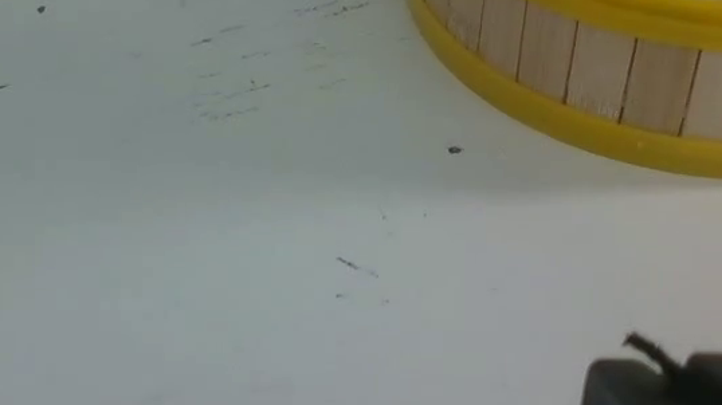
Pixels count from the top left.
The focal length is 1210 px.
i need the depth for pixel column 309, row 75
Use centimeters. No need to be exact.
44
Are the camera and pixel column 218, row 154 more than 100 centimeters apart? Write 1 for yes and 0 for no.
0
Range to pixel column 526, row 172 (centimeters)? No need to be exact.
41
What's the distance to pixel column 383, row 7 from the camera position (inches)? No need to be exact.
19
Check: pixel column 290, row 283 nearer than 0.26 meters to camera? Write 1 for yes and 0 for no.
0
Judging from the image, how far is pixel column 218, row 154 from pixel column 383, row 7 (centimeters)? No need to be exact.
10
